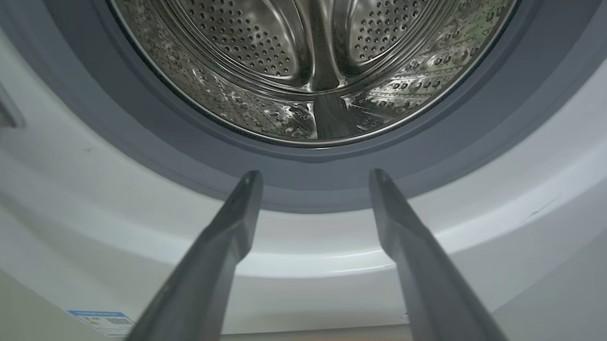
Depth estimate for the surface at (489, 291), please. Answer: 35 cm.
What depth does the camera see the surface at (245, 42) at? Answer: 53 cm, roughly.
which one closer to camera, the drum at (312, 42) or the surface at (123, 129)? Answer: It's the surface at (123, 129).
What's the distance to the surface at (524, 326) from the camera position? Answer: The camera is 45 cm from the surface at (524, 326).
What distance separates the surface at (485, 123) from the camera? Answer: The surface at (485, 123) sits about 19 cm away.
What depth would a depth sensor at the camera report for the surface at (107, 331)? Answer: Approximately 41 cm.
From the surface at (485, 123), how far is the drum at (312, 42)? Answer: roughly 41 cm
